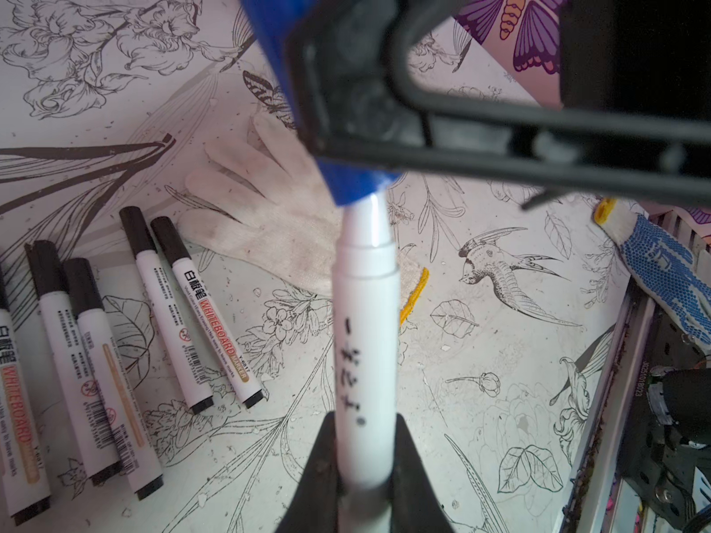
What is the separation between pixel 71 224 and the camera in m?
0.208

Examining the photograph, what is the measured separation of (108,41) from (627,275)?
60.1 cm

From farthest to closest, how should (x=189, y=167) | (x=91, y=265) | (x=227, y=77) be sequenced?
(x=227, y=77) > (x=189, y=167) > (x=91, y=265)

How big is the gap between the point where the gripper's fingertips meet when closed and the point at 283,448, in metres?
0.132

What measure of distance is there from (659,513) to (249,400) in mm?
367

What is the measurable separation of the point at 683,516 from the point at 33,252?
0.542m

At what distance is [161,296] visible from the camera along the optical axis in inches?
7.79

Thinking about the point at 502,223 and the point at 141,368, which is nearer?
the point at 141,368

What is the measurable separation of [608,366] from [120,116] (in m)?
0.504

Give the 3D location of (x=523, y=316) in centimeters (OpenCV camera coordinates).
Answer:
(16.9, 4.7, 29.6)

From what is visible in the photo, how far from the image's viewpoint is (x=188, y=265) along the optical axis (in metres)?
0.210

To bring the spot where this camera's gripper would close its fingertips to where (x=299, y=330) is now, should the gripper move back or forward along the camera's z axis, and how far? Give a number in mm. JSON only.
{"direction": "forward", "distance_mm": 133}

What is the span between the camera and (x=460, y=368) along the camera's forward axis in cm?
25.7

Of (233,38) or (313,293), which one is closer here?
(313,293)

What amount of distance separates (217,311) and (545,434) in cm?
28.7

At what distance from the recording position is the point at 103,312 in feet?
0.626

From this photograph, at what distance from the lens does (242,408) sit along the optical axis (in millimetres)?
202

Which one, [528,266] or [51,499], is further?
[528,266]

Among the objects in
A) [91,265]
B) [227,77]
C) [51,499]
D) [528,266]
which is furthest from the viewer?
[528,266]

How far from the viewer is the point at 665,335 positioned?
13.39 inches

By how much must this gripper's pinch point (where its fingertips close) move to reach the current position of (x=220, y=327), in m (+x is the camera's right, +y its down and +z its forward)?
(-0.092, -0.011, 0.106)

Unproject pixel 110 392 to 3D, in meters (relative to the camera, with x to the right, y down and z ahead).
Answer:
(-0.138, 0.067, 0.175)

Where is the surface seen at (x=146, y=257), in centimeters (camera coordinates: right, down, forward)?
(-13.8, -0.6, 20.4)

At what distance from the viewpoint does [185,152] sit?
249 millimetres

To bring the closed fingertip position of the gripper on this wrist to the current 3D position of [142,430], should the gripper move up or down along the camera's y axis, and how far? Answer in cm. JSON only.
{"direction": "down", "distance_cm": 3.8}

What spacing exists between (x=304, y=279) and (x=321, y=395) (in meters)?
0.081

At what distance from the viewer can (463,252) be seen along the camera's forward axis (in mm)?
300
